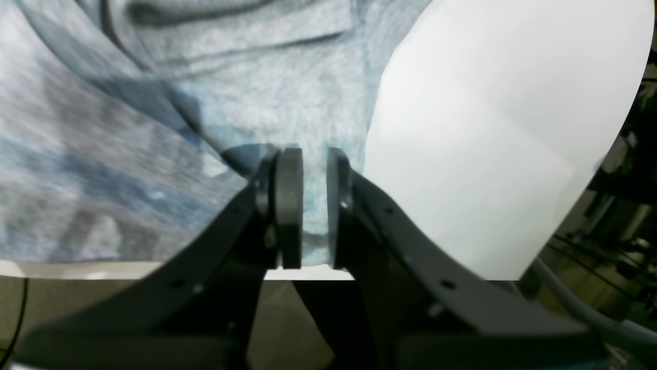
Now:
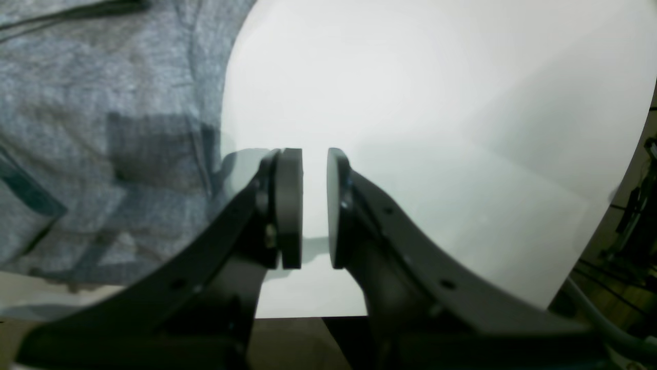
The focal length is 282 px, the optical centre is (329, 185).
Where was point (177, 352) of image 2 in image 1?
on the gripper
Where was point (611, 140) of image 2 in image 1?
[604, 112]
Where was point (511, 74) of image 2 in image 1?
[516, 20]
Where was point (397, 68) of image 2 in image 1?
out of view
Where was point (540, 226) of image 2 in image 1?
[524, 199]
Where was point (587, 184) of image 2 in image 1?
[575, 157]
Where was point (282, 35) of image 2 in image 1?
out of view
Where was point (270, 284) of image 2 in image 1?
hidden
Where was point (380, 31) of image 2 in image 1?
out of view
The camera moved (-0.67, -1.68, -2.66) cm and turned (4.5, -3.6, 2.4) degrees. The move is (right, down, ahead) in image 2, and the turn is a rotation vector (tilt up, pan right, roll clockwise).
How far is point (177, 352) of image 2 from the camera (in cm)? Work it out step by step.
Match in image 1: it moves with the camera, so can't triangulate
Depth ≈ 3.7 cm
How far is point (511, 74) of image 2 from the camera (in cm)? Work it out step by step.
Match in image 1: (516, 20)
Lens distortion: small
Corrected for the turn = (516, 20) rotated by (-4.5, 3.6, -2.4) degrees = (527, 34)
Parallax in y = 34 - 74 = -40 px
Pixels from centre = 34 - 185 = -151 px
Depth = (focal length · move down - pixels from centre · move ahead) / parallax = (282 · (-1.68) - (-151) · (-2.66)) / (-40) = (-473.76 - 401.66) / (-40) = -875.42 / (-40) = 21.9 cm
